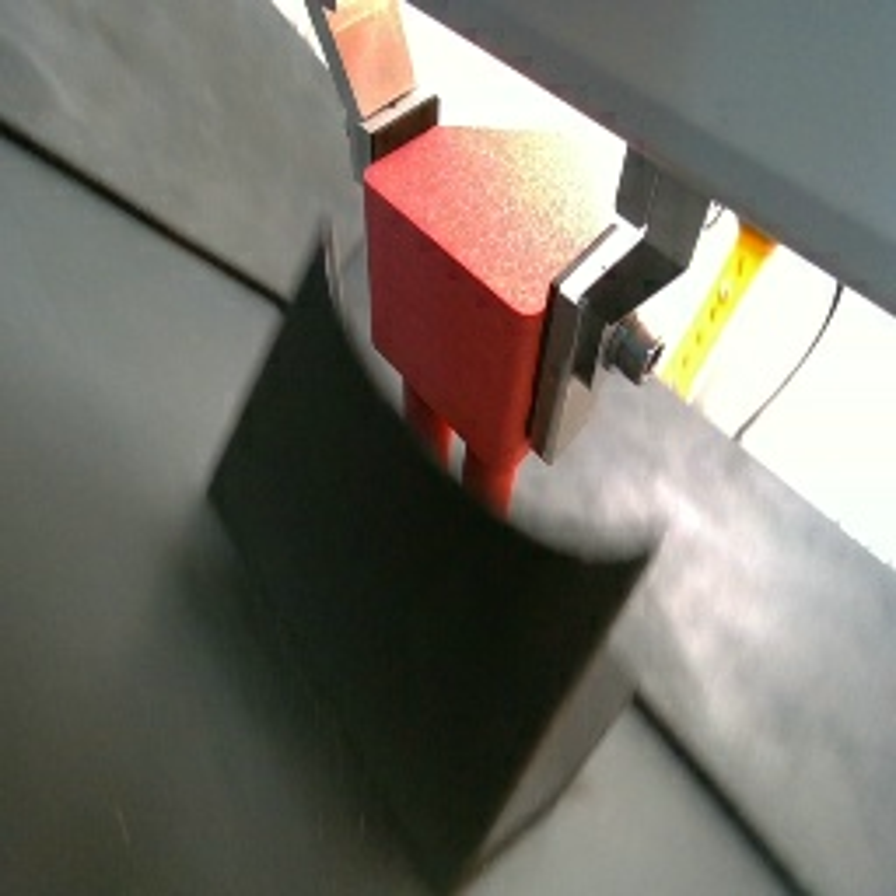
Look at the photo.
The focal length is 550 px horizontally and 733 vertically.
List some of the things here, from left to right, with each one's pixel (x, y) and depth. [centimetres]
black curved block: [463, 659], 12.3 cm
yellow perforated strip: [750, 250], 49.1 cm

